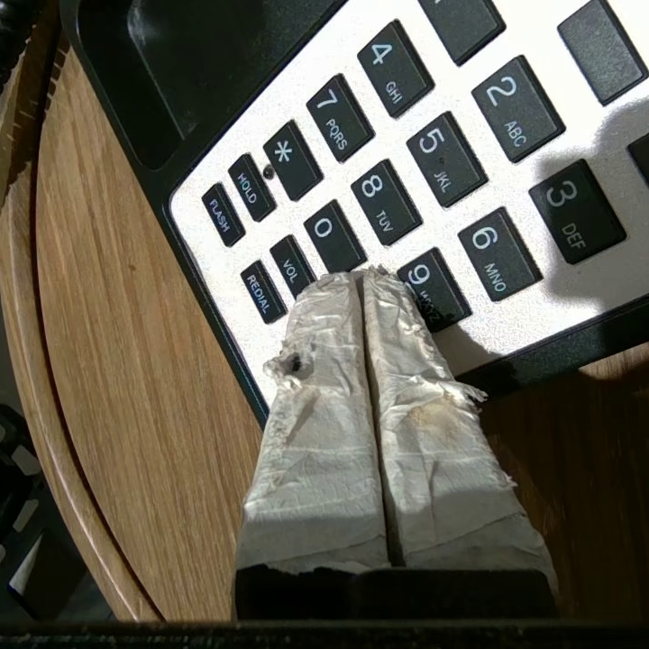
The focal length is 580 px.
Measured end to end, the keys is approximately 0.015 metres.
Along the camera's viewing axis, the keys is 0.107 metres out.
